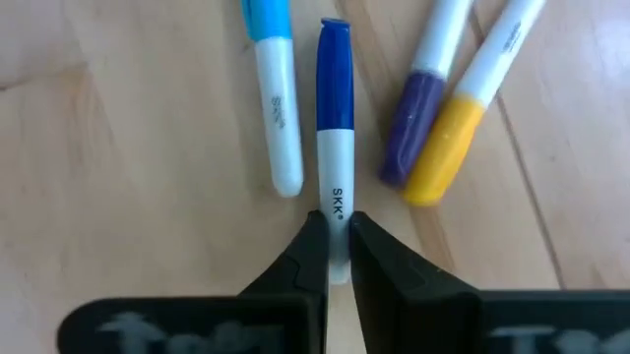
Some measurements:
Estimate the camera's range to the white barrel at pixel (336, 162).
Seen from the camera, the white barrel at pixel (336, 162) lies at a depth of 4.0 in.

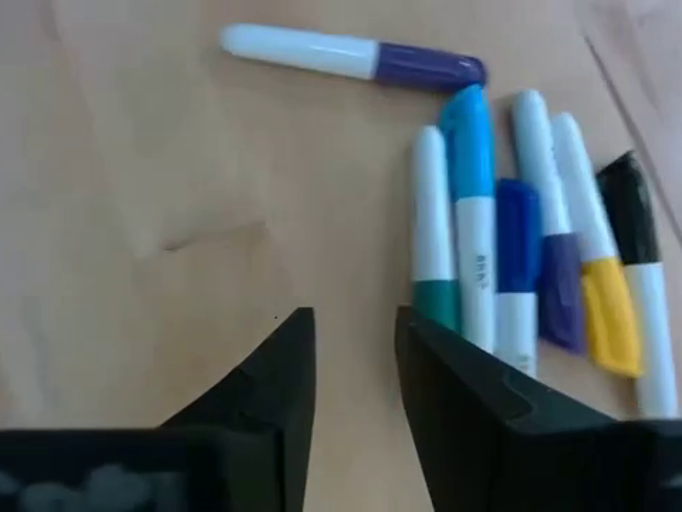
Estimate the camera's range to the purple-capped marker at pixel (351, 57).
Seen from the camera, the purple-capped marker at pixel (351, 57) lies at a depth of 5.9 in.

